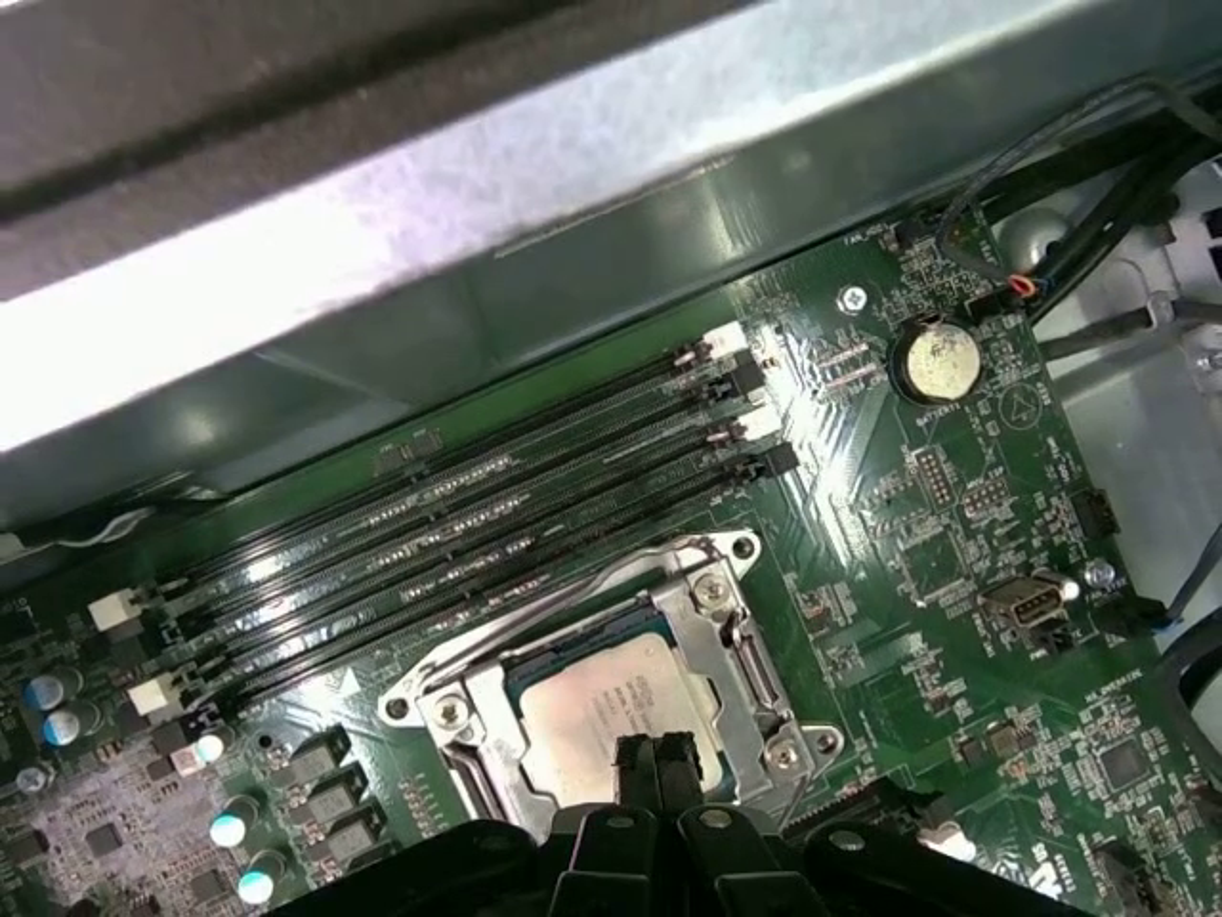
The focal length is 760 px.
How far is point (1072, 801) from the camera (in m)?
0.206
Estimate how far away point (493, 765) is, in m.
0.184
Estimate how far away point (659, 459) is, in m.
0.189
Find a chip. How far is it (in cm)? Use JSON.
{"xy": [1121, 763], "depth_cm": 20.7}
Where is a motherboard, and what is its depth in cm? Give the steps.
Position in the image: (791, 524)
Edge pixels: (65, 569), (1123, 567)
Size in the image = sqrt((1123 - 65)^2 + (569 - 567)^2) = 1058 px
Actual size ≈ 27.2 cm
Depth = focal length * actual size / size in the image = 760 * 27.2 / 1058 = 19.5 cm
